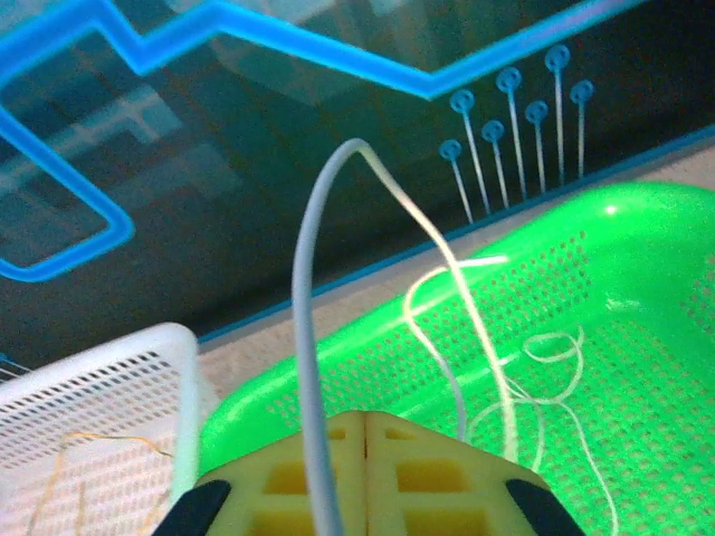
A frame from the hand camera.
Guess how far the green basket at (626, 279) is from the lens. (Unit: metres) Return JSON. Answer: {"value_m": 0.305}
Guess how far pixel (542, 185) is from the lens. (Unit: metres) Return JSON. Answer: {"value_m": 0.418}
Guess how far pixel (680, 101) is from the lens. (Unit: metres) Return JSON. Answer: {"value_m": 0.372}
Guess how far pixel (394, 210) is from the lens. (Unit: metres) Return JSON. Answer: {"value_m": 0.407}
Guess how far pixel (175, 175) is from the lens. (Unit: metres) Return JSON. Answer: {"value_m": 0.333}
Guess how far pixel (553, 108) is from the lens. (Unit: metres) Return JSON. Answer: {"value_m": 0.353}
